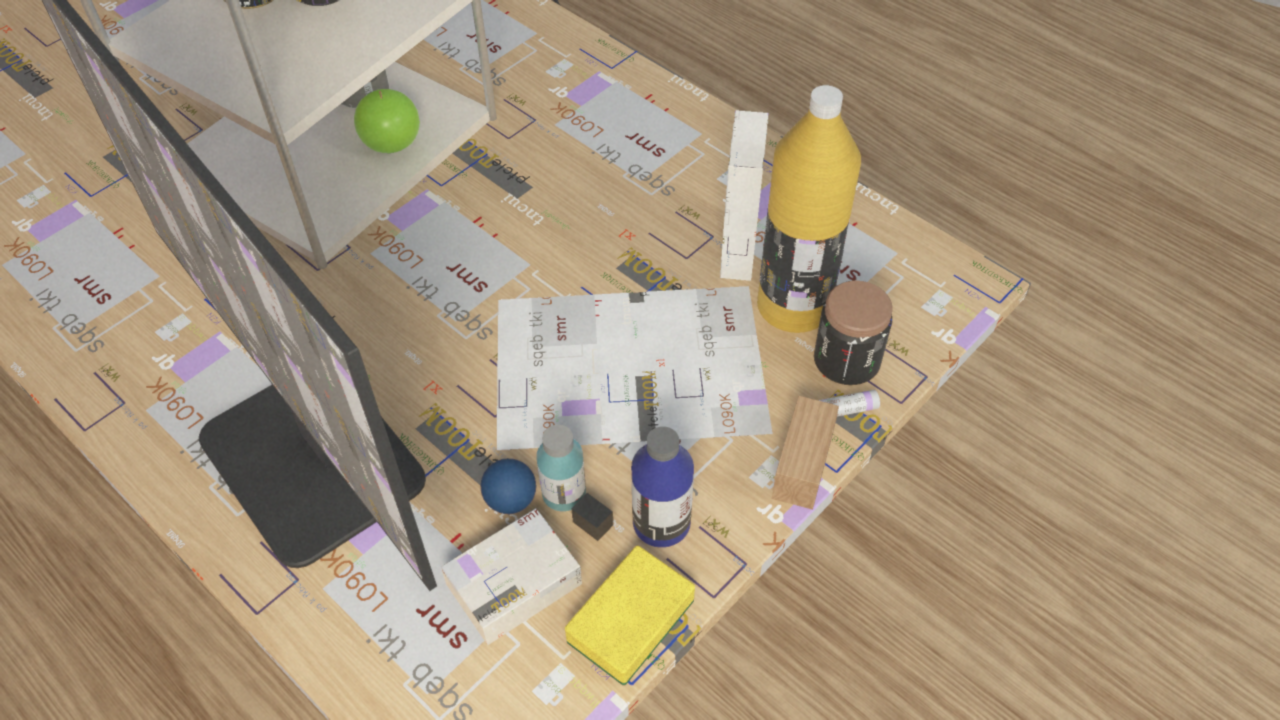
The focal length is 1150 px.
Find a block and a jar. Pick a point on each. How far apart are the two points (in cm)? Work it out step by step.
Block: at (805, 452), depth: about 116.9 cm
Jar: at (853, 332), depth: about 120.7 cm
Difference in the image plane: about 13.5 cm
Depth difference = 120.7 - 116.9 = 3.8 cm
Distance = sqrt(difference in the image plane^2 + depth difference^2) = sqrt(13.5^2 + 3.8^2) = 14.0 cm
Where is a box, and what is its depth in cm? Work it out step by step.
Pixel: (743, 194)
Edge pixels: (734, 278), (751, 112)
Size in the image = sqrt((751 - 734)^2 + (278 - 112)^2) = 167 px
Real size: about 19.7 cm
Distance from the camera = focal length * real size / size in the image = 1150 * 19.7 / 167 = 135.7 cm
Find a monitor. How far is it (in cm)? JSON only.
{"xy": [275, 337], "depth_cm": 93.8}
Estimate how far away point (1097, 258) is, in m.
2.584
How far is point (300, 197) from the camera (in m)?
1.297
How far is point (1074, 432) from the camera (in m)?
2.305
